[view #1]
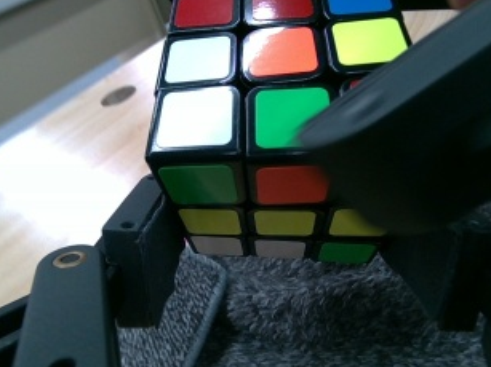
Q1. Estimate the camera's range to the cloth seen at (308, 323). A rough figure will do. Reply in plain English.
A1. I'd estimate 156 mm.

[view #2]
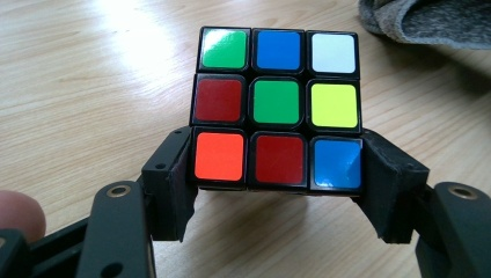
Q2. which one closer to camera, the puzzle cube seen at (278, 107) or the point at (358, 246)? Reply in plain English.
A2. Going with the puzzle cube seen at (278, 107).

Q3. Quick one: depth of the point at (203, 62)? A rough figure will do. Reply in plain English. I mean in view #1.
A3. I'd say 78 mm.

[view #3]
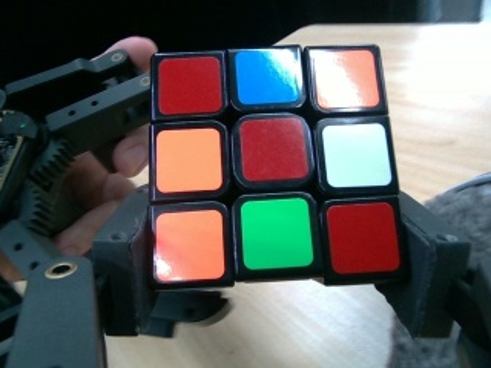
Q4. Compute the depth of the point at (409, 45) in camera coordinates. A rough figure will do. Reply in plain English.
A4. Roughly 441 mm from the viewpoint.

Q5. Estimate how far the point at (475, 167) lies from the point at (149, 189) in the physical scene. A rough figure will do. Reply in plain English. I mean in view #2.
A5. Estimated: 186 mm.

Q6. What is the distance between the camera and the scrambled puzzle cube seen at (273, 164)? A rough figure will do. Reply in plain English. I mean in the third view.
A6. The camera is 81 mm from the scrambled puzzle cube seen at (273, 164).

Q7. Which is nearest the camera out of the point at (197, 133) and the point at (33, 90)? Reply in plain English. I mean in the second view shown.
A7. It looks like the point at (197, 133) is nearer.

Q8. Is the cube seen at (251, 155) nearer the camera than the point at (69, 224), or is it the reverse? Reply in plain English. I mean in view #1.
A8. The cube seen at (251, 155), by the look of it.

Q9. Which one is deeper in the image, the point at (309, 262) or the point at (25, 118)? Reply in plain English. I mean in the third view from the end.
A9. That would be the point at (25, 118).

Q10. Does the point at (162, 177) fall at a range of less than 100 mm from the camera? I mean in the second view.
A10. Yes

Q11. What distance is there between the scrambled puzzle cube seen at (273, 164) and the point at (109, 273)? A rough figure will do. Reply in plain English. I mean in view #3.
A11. I'd say 44 mm.

